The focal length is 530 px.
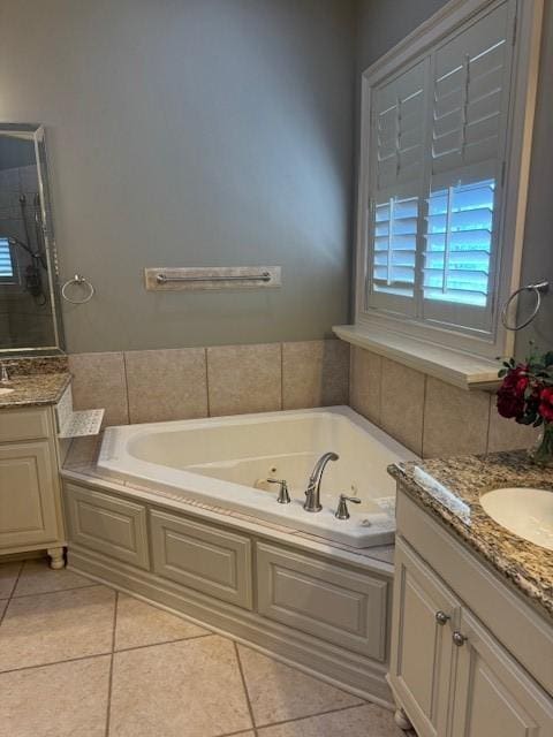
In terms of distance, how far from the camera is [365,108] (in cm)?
268

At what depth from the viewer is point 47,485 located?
7.84ft

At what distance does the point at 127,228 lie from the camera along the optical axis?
270 cm

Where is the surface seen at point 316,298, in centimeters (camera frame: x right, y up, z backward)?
(22, 39, -300)

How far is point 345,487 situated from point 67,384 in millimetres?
1462

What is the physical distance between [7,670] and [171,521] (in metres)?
0.75

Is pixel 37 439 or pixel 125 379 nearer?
pixel 37 439

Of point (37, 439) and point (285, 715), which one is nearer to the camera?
point (285, 715)

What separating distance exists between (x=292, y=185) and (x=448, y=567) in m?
2.19

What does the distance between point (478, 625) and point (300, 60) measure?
2.69m

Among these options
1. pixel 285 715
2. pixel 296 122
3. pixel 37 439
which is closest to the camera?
pixel 285 715

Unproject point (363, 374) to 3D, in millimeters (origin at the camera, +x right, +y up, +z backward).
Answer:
(476, -35, -2906)

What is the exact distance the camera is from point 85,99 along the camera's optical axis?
2545 mm

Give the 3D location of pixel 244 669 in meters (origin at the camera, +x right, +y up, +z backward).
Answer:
(-0.11, -1.07, -1.88)

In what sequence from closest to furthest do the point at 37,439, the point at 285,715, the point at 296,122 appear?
the point at 285,715 < the point at 37,439 < the point at 296,122

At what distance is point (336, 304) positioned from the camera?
3039mm

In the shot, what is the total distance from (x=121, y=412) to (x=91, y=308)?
1.89 ft

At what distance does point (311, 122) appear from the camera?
2.81 m

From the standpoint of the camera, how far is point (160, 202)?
2.71 meters

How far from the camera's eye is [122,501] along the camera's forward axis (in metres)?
2.23

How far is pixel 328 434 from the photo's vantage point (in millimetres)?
2916

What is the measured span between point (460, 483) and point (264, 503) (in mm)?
823

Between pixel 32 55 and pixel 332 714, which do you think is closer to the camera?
pixel 332 714
